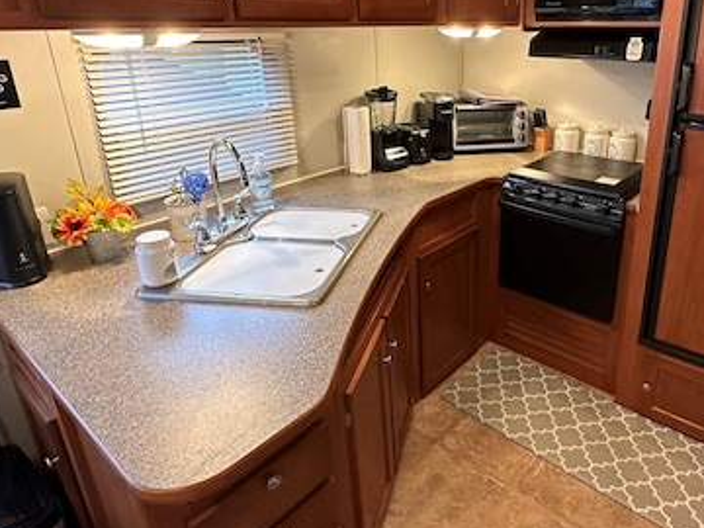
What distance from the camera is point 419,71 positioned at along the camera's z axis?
2.61 metres

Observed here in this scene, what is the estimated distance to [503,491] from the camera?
1.94 m

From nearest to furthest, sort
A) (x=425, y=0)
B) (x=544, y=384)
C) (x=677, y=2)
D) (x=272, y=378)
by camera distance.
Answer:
(x=272, y=378) < (x=677, y=2) < (x=425, y=0) < (x=544, y=384)

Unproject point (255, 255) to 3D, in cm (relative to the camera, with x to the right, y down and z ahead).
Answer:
(-31, -5, 182)

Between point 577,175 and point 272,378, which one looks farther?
point 577,175

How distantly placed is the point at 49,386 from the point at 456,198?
4.92 ft

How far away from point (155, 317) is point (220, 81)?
40.2 inches

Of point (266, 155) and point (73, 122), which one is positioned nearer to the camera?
point (73, 122)

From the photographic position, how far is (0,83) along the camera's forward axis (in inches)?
62.4

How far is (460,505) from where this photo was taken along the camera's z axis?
6.30 feet

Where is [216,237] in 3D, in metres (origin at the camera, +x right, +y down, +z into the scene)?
(-0.44, -0.11, 1.86)

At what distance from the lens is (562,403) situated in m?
2.27

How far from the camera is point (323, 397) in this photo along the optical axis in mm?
1075

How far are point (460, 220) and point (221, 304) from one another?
3.81 ft

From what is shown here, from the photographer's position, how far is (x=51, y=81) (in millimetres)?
1651

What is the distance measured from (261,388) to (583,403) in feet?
5.69

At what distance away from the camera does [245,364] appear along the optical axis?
121 centimetres

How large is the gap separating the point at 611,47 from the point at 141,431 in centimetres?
207

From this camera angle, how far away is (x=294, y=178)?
2394mm

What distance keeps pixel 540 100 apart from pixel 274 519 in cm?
228

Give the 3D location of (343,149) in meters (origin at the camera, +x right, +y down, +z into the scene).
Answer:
(-0.02, -0.59, 2.51)

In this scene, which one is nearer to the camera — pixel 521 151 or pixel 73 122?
pixel 73 122

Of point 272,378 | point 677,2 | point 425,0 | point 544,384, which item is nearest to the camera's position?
point 272,378
